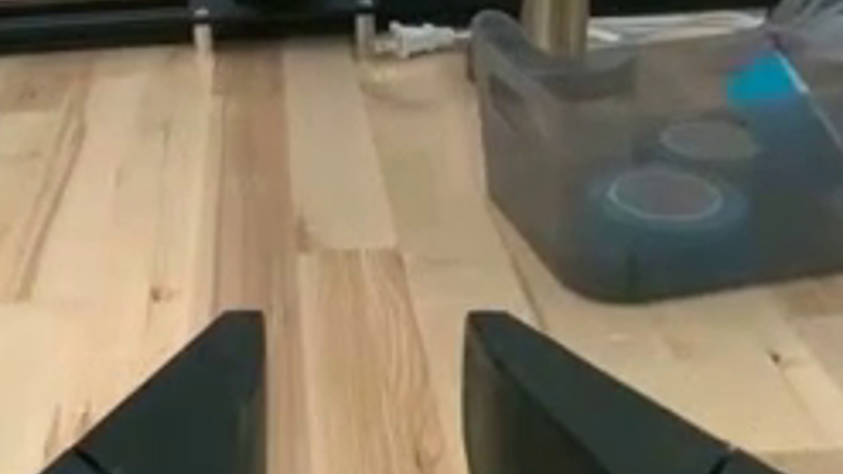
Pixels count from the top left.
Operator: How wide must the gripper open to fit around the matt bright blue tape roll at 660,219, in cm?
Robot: 6.5 cm
